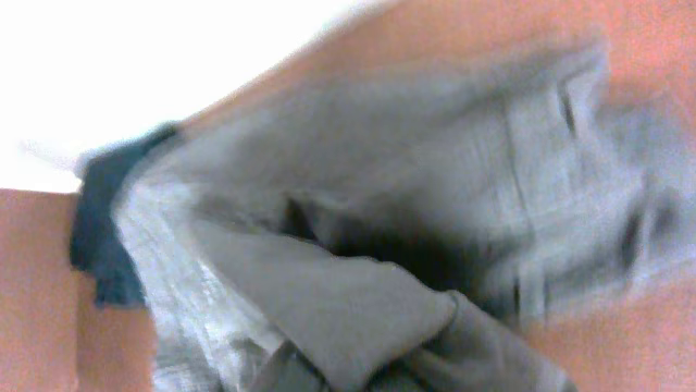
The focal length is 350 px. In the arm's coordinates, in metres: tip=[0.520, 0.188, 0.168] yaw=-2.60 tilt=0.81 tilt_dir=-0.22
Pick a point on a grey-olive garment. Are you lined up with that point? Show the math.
Grey-olive garment: pixel (446, 173)
Going straight down, the gripper lands at: (506, 269)
Gap right in the image ≈ -0.037 m
Gap up in the image ≈ 0.066 m
Image right, in the arm's axes = (cos(yaw), sin(yaw)) = (cos(-2.60), sin(-2.60)) = (-0.857, -0.516)
Image up, in the arm's axes = (-sin(yaw), cos(yaw)) = (0.516, -0.857)
Move = gap right * image right + gap up * image up = -0.037 * (-0.857, -0.516) + 0.066 * (0.516, -0.857) = (0.066, -0.037) m
Target = tip + move = (0.520, 0.188) + (0.066, -0.037) = (0.586, 0.151) m
Length of the move = sqrt(0.066^2 + (-0.037)^2) = 0.076 m
Lined up (within 0.02 m)? 0.076 >= 0.02, so no
